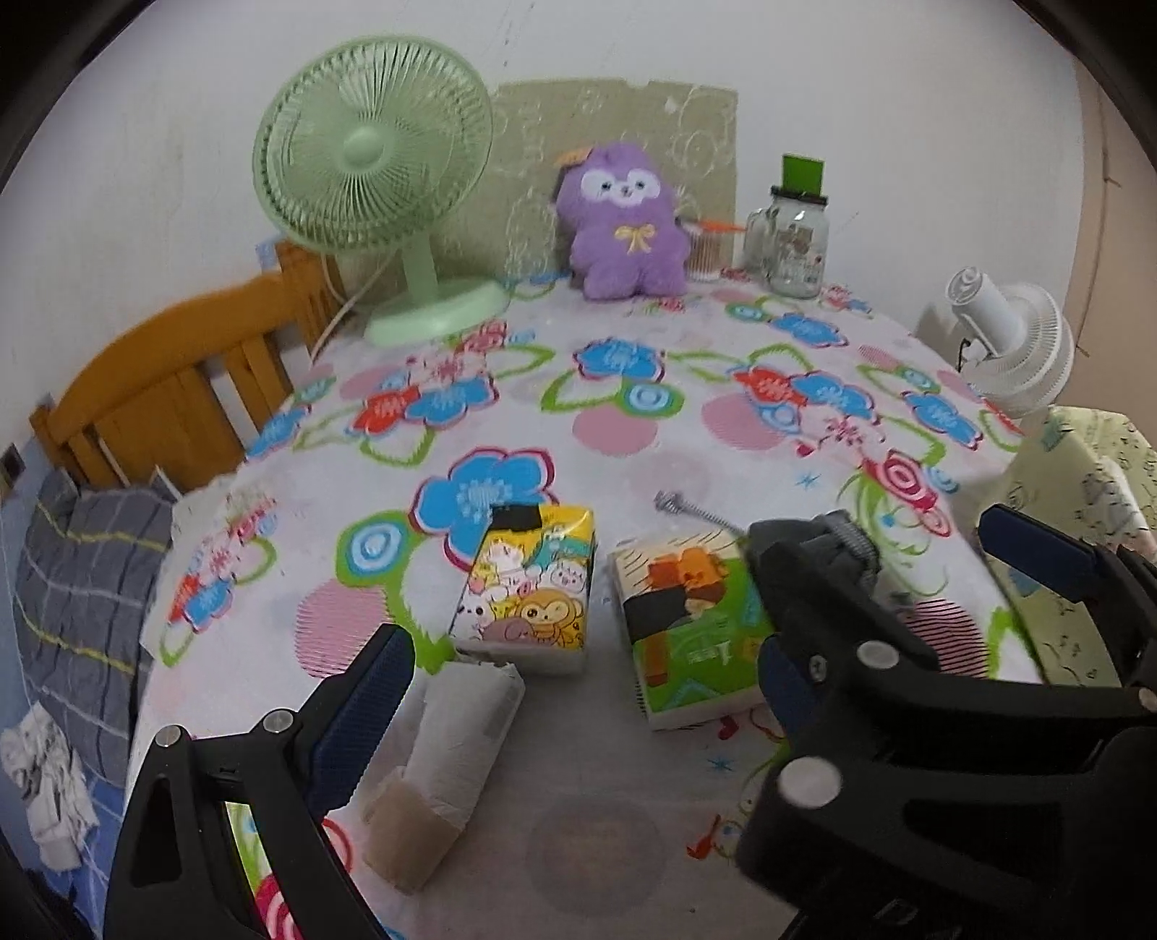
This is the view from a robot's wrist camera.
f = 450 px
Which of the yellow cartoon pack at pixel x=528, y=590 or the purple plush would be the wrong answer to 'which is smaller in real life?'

the purple plush

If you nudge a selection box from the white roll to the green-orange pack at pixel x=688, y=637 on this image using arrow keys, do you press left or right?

right

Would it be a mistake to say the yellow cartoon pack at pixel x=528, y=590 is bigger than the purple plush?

yes

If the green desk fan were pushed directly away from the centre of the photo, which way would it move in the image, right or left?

left

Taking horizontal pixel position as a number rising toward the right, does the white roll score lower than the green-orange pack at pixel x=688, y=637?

yes

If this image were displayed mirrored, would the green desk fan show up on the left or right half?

right

